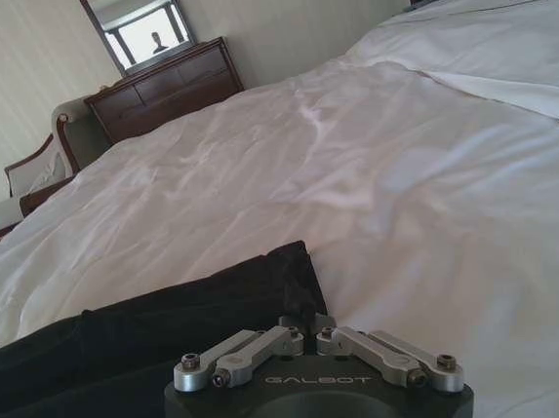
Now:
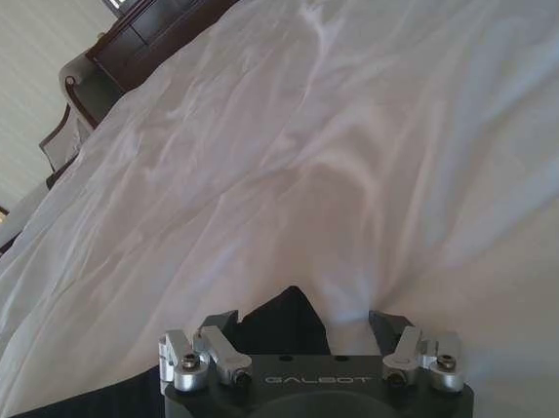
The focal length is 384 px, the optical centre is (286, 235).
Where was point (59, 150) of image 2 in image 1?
[26, 177]
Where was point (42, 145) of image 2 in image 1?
[8, 169]
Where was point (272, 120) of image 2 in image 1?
[280, 172]
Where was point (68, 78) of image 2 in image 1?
[62, 115]
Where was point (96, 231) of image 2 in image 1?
[118, 228]
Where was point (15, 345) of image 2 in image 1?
[39, 298]
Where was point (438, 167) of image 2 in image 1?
[388, 202]
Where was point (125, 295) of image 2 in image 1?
[160, 262]
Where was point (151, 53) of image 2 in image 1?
[146, 112]
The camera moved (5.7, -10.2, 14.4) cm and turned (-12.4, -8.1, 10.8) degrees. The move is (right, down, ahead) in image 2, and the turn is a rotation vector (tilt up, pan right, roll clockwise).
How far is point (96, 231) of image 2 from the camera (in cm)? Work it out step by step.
Match in image 1: (118, 228)
Lens distortion: small
With the camera's turn undone = (118, 228) rotated by (12.4, 8.1, -10.8) degrees = (171, 172)
Shift in x = 171 - 96 = 75 px
Pixels from centre = 171 - 286 = -115 px
Depth = (focal length × move right - pixels from centre × move ahead) / shift = (384 × 5.7 - (-115) × 14.4) / 75 = (2188.8 - (-1656)) / 75 = 3844.8 / 75 = 51.3 cm
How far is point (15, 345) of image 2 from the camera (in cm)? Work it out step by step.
Match in image 1: (39, 298)
Lens distortion: small
With the camera's turn undone = (39, 298) rotated by (12.4, 8.1, -10.8) degrees = (121, 249)
Shift in x = 121 - 15 = 106 px
Pixels from centre = 121 - 286 = -165 px
Depth = (focal length × move right - pixels from centre × move ahead) / shift = (384 × 5.7 - (-165) × 14.4) / 106 = (2188.8 - (-2376)) / 106 = 4564.8 / 106 = 43.1 cm
